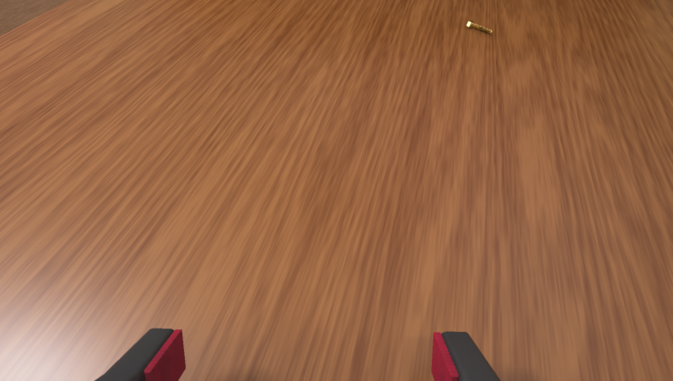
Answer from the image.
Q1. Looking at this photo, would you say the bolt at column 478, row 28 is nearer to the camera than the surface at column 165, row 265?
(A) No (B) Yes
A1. A

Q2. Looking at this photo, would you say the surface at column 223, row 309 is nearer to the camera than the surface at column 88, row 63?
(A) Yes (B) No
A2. A

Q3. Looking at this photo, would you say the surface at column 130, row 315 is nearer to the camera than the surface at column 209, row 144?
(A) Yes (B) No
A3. A

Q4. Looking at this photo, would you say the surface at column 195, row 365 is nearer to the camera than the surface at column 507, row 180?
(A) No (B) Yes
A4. B

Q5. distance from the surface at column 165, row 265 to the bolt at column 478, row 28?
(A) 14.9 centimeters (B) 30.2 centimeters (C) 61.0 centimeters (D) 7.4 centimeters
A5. B

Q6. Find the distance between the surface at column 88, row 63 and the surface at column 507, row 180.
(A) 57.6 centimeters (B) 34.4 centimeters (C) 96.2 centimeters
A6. B

